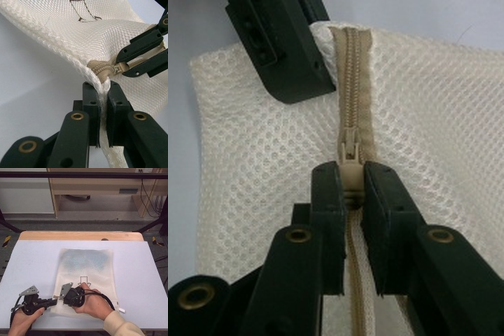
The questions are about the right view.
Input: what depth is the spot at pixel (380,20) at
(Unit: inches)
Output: around 7 inches
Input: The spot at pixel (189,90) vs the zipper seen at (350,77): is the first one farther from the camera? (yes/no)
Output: yes
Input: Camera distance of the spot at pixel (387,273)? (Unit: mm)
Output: around 77 millimetres
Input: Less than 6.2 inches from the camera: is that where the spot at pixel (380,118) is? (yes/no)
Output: yes
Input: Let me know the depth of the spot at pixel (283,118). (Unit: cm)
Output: around 12 centimetres
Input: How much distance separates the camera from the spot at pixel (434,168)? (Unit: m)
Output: around 0.12 metres
